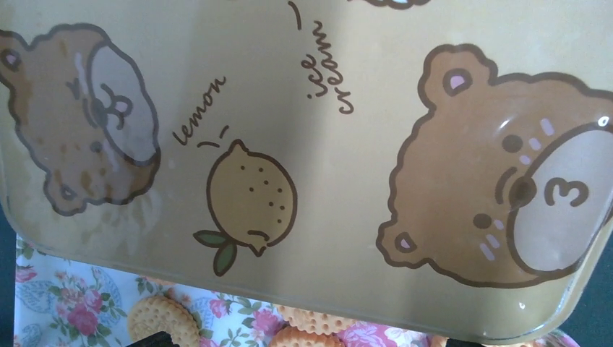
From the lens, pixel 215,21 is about 83 mm away.
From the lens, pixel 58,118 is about 99 mm away.
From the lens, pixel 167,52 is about 89 mm away.
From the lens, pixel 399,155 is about 83 mm away.
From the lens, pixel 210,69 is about 88 mm away.
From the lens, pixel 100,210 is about 104 mm away.
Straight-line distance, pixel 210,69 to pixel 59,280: 206 mm.
